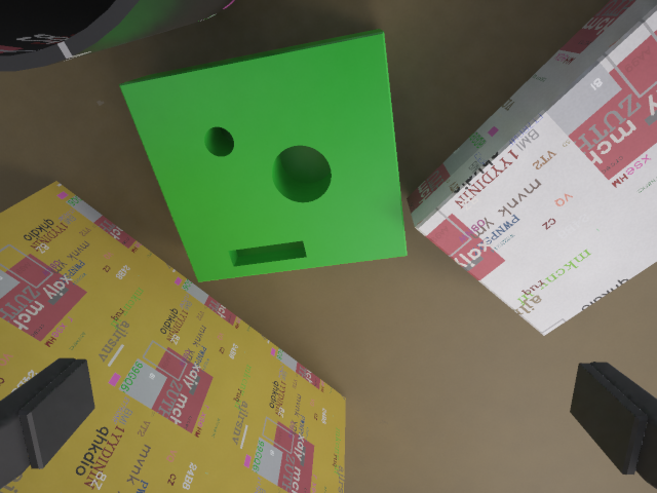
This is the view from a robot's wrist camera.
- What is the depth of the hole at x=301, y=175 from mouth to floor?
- ~18 mm
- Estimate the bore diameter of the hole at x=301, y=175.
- ~19 mm
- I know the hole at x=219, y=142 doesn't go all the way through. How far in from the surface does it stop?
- ~18 mm
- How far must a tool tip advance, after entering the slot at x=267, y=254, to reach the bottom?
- ~7 mm
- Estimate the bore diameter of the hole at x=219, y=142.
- ~9 mm
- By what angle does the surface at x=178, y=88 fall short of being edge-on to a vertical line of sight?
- ~90°
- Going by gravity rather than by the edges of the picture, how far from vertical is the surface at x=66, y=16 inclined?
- ~3°
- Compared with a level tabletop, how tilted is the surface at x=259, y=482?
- ~90°
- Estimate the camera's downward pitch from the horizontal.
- ~60°
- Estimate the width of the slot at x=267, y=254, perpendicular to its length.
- ~7 mm
